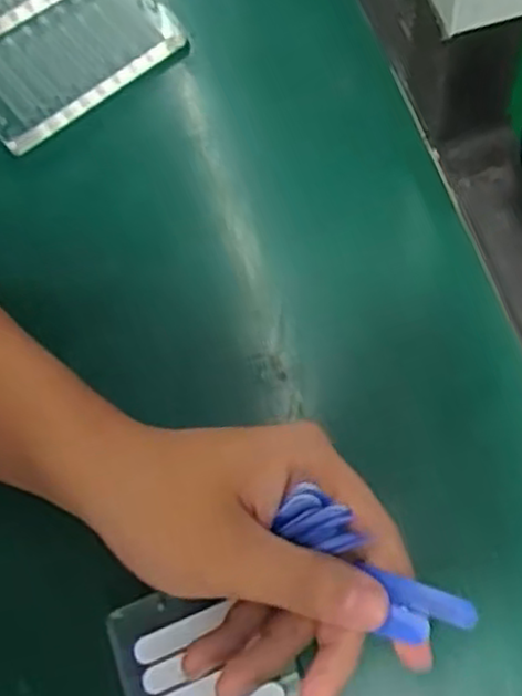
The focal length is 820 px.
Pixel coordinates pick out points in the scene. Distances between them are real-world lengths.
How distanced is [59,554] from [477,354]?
21.1 centimetres

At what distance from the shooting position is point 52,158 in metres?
0.471

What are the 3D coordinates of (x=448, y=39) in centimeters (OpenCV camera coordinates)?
(8.4, -13.9, 35.0)

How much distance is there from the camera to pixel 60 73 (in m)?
0.468

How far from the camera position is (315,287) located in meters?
0.429

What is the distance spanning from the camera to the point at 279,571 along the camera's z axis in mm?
298

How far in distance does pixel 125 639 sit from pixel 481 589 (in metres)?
0.153

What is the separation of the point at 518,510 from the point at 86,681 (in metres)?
0.198

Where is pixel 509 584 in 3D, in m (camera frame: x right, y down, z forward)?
(0.109, 0.103, 0.361)

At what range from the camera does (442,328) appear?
0.408m

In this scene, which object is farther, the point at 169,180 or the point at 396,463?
the point at 169,180

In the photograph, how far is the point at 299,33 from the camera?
48.6cm

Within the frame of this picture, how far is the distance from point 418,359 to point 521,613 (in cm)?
12.5

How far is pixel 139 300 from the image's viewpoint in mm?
432

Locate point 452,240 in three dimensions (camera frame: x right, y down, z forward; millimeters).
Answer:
(100, -56, 413)

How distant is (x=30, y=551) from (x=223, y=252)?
16.7 centimetres

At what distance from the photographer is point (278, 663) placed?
1.001 feet

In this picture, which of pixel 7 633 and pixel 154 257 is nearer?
pixel 7 633

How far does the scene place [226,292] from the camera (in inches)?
16.61

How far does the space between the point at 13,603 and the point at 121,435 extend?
0.101 m
